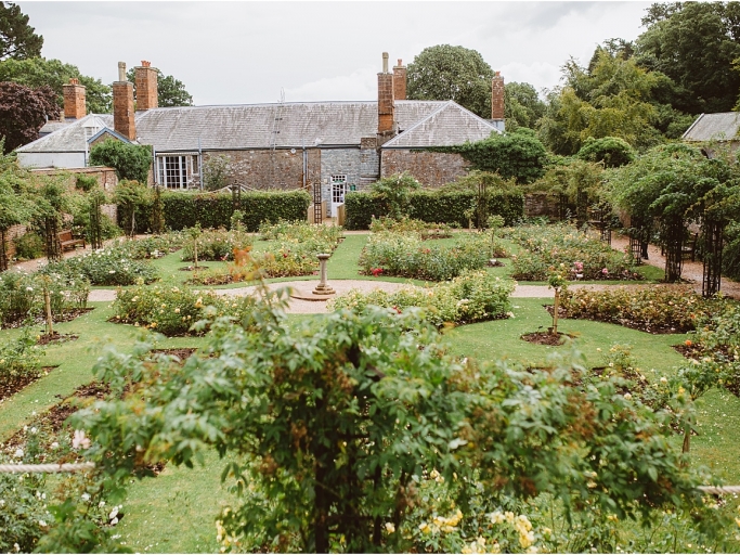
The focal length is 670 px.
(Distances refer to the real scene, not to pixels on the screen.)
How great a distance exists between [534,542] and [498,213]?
23.5 metres

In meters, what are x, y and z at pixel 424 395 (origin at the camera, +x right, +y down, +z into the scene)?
(0.21, 0.45, 2.56)

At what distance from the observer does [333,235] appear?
21.6 m

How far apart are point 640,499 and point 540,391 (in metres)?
0.67

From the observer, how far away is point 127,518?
16.4ft

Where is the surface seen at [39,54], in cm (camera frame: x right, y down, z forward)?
(-2506, -1689, 5015)

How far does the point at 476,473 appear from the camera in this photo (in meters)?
3.93

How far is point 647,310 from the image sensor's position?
36.3 feet

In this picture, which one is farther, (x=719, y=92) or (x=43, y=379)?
(x=719, y=92)

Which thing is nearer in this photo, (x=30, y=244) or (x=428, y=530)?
(x=428, y=530)

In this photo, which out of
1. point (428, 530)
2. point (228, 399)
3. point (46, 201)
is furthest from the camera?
point (46, 201)

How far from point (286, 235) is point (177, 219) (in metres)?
7.80

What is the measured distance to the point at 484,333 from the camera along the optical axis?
1035cm

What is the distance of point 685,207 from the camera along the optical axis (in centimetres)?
1312

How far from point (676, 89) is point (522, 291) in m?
33.6

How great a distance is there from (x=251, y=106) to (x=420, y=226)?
1559 cm

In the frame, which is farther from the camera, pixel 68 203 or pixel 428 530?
pixel 68 203

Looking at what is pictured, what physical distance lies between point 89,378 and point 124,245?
10460 millimetres

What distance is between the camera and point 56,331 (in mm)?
10634

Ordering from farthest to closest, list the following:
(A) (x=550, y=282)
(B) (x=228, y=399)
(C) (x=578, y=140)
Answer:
1. (C) (x=578, y=140)
2. (A) (x=550, y=282)
3. (B) (x=228, y=399)

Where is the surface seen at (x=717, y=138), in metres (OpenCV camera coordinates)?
(15.98, -6.40, 31.09)

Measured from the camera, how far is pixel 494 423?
2636 millimetres

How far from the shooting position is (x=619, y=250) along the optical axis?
19.2 metres
